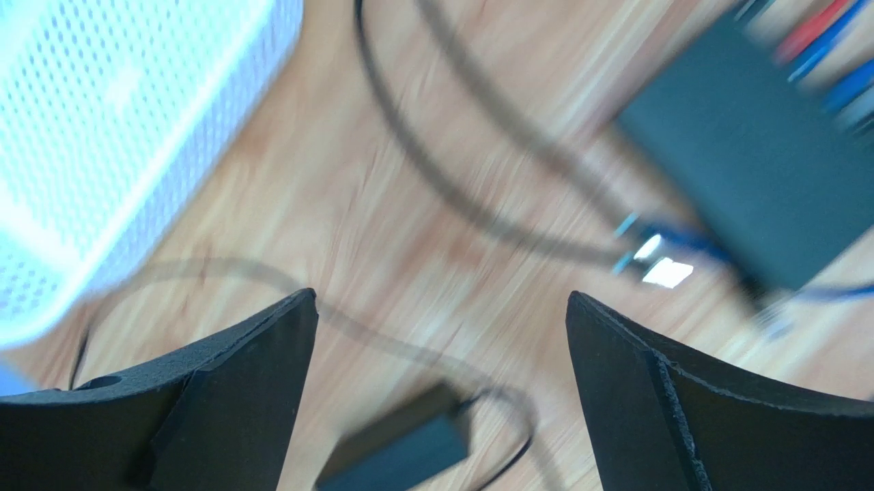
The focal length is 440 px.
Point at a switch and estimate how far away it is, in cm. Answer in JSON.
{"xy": [758, 194], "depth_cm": 26.3}
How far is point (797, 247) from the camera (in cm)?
26.3
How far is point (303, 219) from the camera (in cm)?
33.3
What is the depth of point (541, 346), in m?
0.321
